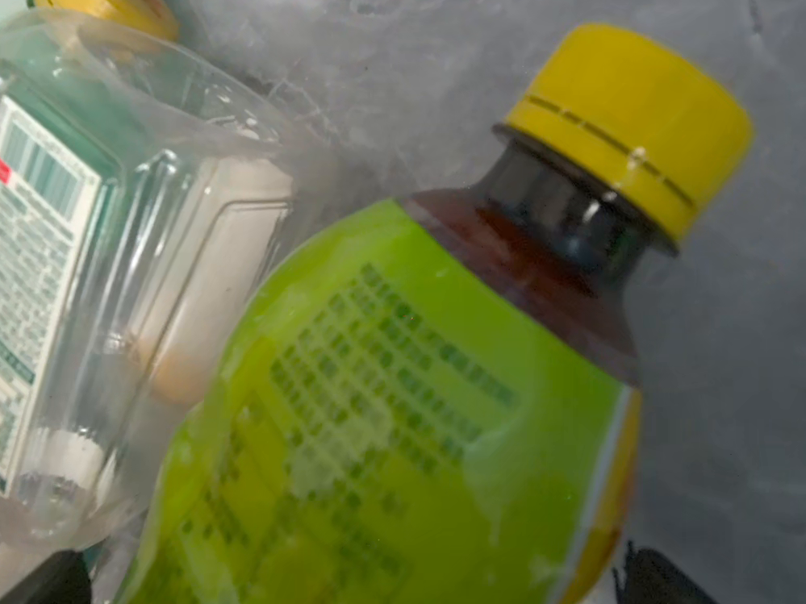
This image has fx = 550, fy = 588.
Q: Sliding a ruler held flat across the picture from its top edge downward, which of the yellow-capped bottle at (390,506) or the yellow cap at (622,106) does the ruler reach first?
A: the yellow cap
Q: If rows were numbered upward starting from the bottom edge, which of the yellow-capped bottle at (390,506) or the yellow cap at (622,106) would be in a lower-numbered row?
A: the yellow-capped bottle
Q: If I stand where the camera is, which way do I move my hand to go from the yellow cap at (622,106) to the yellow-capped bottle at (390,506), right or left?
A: left
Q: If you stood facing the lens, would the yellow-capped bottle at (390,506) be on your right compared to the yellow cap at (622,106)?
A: yes
